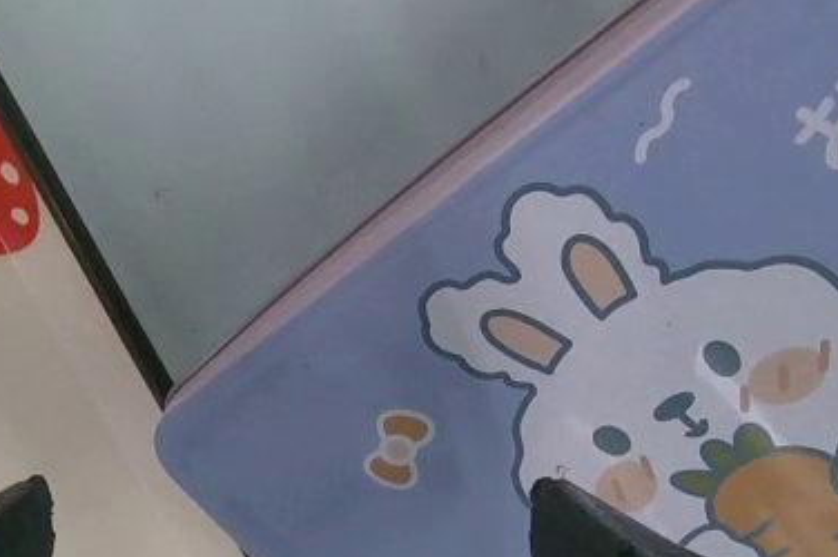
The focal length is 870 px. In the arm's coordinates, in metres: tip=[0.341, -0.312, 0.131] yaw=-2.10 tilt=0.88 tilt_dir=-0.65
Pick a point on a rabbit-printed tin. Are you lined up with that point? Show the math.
Rabbit-printed tin: pixel (698, 288)
Going straight down, the gripper lands at: (267, 480)
Gap right in the picture ≈ 0.065 m
Gap up in the picture ≈ 0.035 m
Picture right, in the arm's axes = (cos(yaw), sin(yaw)) = (cos(-2.10), sin(-2.10)) = (-0.505, -0.863)
Picture up, in the arm's axes = (-sin(yaw), cos(yaw)) = (0.863, -0.505)
Move = gap right × picture right + gap up × picture up = 0.065 × (-0.505, -0.863) + 0.035 × (0.863, -0.505) = (-0.003, -0.074) m
Target = tip + move = (0.341, -0.312) + (-0.003, -0.074) = (0.338, -0.386) m
Length of the move = √((-0.003)² + (-0.074)²) = 0.074 m
Lined up (within 0.02 m)? 0.074 ≥ 0.02, so no
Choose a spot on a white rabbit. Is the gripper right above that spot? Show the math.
White rabbit: pixel (732, 404)
Going straight down, the gripper lands at: (267, 480)
Gap right in the picture ≈ 0.076 m
Gap up in the picture ≈ 0.016 m
Picture right, in the arm's axes = (cos(yaw), sin(yaw)) = (cos(-2.10), sin(-2.10)) = (-0.505, -0.863)
Picture up, in the arm's axes = (-sin(yaw), cos(yaw)) = (0.863, -0.505)
Move = gap right × picture right + gap up × picture up = 0.076 × (-0.505, -0.863) + 0.016 × (0.863, -0.505) = (-0.025, -0.074) m
Target = tip + move = (0.341, -0.312) + (-0.025, -0.074) = (0.316, -0.386) m
Length of the move = √((-0.025)² + (-0.074)²) = 0.078 m
Lined up (within 0.02 m)? 0.078 ≥ 0.02, so no
